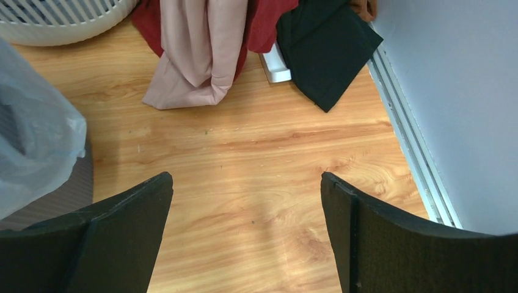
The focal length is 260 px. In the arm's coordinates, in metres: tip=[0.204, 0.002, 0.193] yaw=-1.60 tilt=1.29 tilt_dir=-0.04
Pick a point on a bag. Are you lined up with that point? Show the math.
Bag: at (42, 122)
Spot straight below the gripper: (244, 225)
Offset right in the picture ≈ -0.154 m
Offset up in the picture ≈ 0.052 m
Picture right, in the arm's axes = (cos(yaw), sin(yaw)) = (cos(-1.60), sin(-1.60)) = (-0.029, -1.000)
Picture up, in the arm's axes = (-sin(yaw), cos(yaw)) = (1.000, -0.029)
Move = offset right × picture right + offset up × picture up = -0.154 × (-0.029, -1.000) + 0.052 × (1.000, -0.029) = (0.056, 0.152) m
Goal = tip + move = (0.204, 0.002) + (0.056, 0.152) = (0.260, 0.154) m
Distance to move = √(0.056² + 0.152²) = 0.162 m
Lined up (within 0.02 m)? 0.162 ≥ 0.02, so no
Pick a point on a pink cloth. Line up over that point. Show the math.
Pink cloth: at (202, 22)
Spot straight below the gripper: (244, 225)
Offset right in the picture ≈ -0.040 m
Offset up in the picture ≈ 0.145 m
Picture right, in the arm's axes = (cos(yaw), sin(yaw)) = (cos(-1.60), sin(-1.60)) = (-0.029, -1.000)
Picture up, in the arm's axes = (-sin(yaw), cos(yaw)) = (1.000, -0.029)
Move = offset right × picture right + offset up × picture up = -0.040 × (-0.029, -1.000) + 0.145 × (1.000, -0.029) = (0.146, 0.036) m
Goal = tip + move = (0.204, 0.002) + (0.146, 0.036) = (0.350, 0.038) m
Distance to move = √(0.146² + 0.036²) = 0.150 m
Lined up to begin with (within 0.02 m)? 0.150 ≥ 0.02, so no
